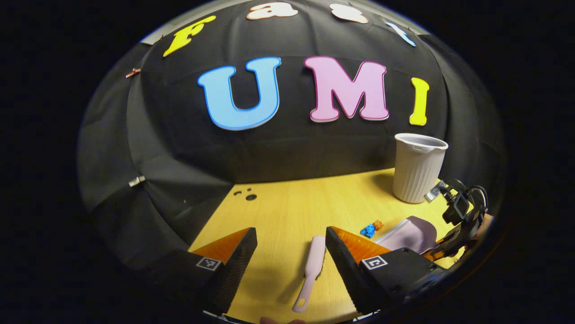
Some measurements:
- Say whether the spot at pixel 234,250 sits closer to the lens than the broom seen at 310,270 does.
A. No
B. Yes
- B.
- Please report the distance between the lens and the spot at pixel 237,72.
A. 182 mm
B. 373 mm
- B.
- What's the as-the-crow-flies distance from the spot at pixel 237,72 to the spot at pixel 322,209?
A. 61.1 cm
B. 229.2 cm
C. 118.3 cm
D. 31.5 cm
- A.
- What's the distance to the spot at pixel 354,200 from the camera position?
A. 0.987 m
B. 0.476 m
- B.
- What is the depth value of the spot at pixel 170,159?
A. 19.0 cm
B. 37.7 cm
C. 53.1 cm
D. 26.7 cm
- C.
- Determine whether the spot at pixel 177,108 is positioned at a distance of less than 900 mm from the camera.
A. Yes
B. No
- A.
